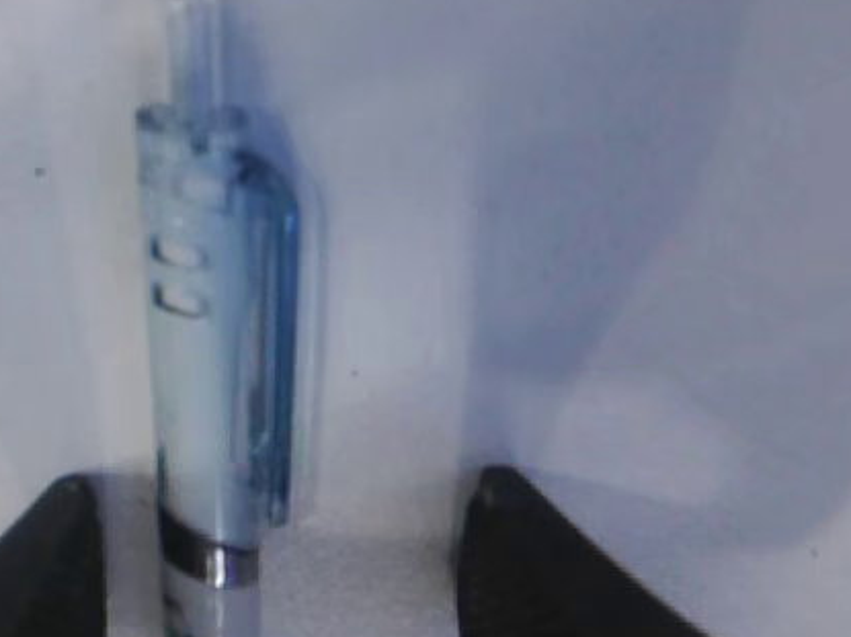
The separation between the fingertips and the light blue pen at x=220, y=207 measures 42 mm.
